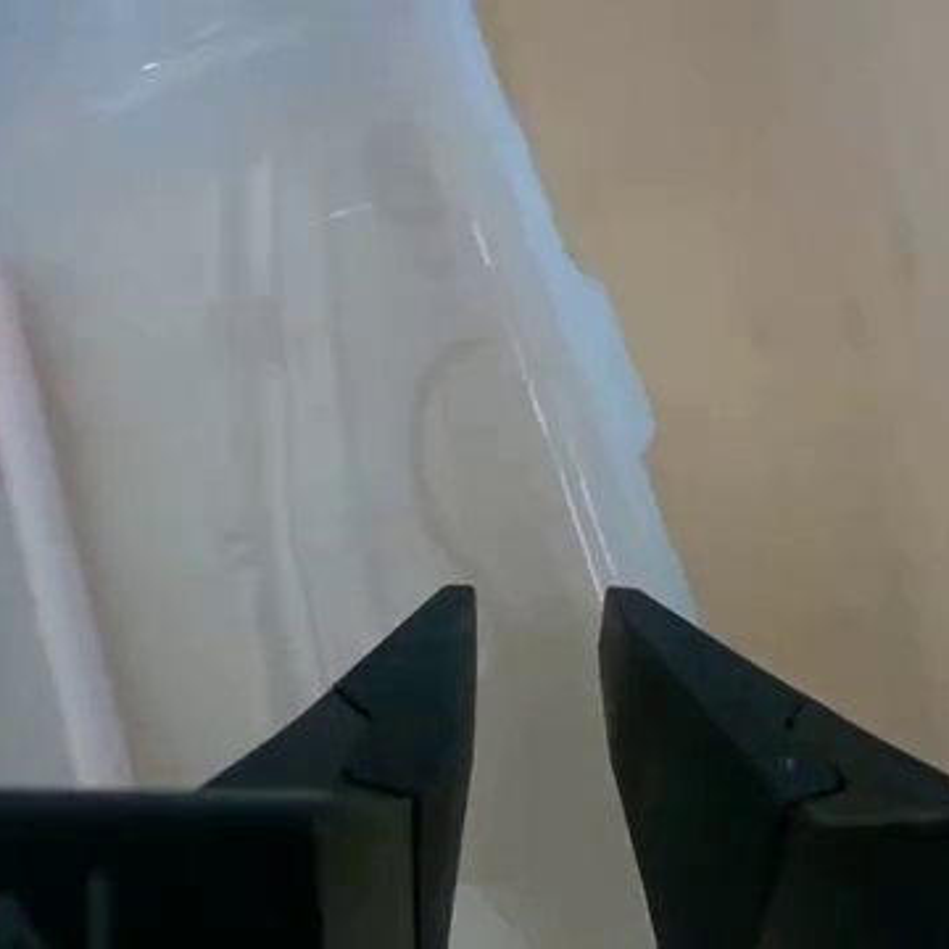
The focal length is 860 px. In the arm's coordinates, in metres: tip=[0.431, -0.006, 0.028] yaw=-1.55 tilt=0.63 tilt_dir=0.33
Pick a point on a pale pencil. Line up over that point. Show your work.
Pale pencil: at (22, 528)
Spot straight below the gripper: (568, 645)
Offset right in the picture ≈ -0.099 m
Offset up in the picture ≈ 0.022 m
Picture right, in the arm's axes = (cos(yaw), sin(yaw)) = (cos(-1.55), sin(-1.55)) = (0.021, -1.000)
Picture up, in the arm's axes = (-sin(yaw), cos(yaw)) = (1.000, 0.021)
Move = offset right × picture right + offset up × picture up = -0.099 × (0.021, -1.000) + 0.022 × (1.000, 0.021) = (0.020, 0.099) m
New position = tip + move = (0.431, -0.006) + (0.020, 0.099) = (0.451, 0.093) m
Length of the move = √(0.020² + 0.099²) = 0.101 m
Lined up to begin with (within 0.02 m)? 0.101 ≥ 0.02, so no
